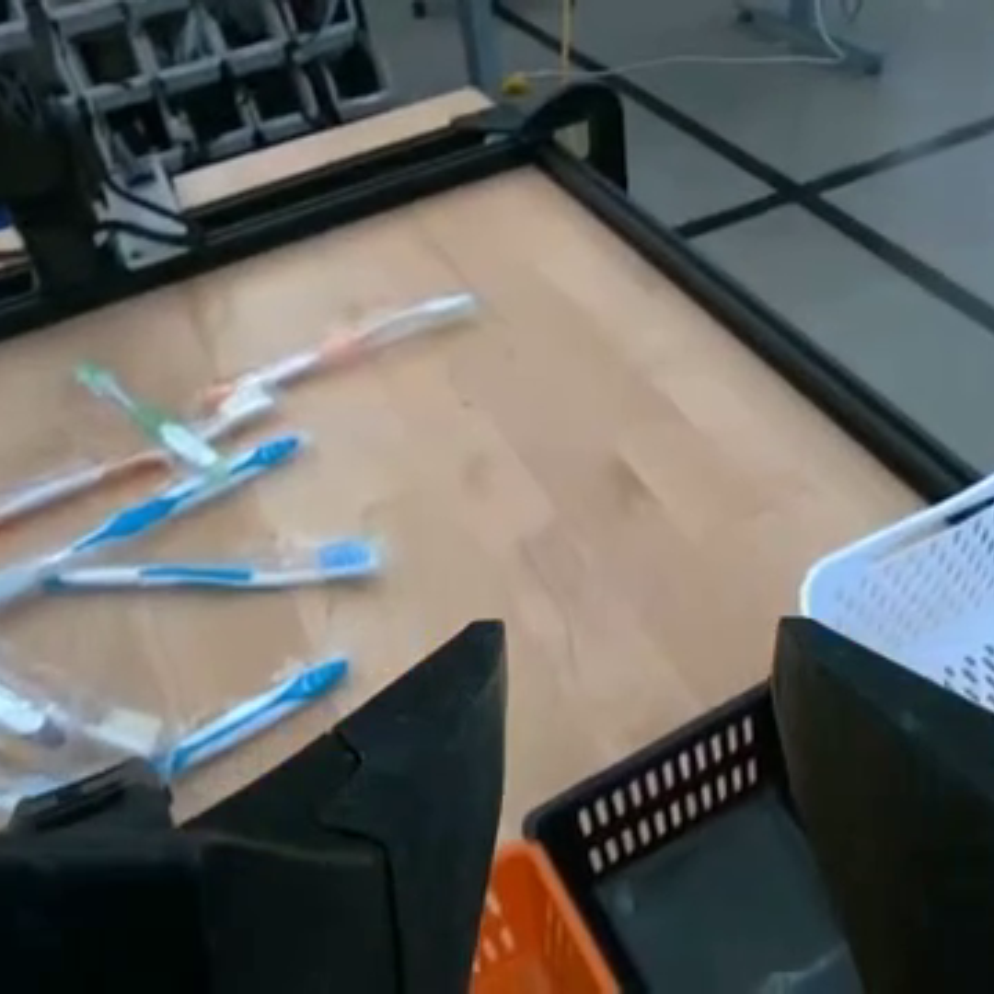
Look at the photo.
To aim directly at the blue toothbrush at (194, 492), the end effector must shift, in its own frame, down.
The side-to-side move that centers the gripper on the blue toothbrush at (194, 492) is 21cm to the left.
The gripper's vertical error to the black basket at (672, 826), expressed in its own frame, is 17cm down.
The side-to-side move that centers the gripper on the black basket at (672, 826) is 3cm to the right.
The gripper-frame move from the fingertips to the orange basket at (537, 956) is 2cm to the left, 20cm down and 14cm forward.
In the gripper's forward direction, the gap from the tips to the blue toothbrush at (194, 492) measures 37cm.
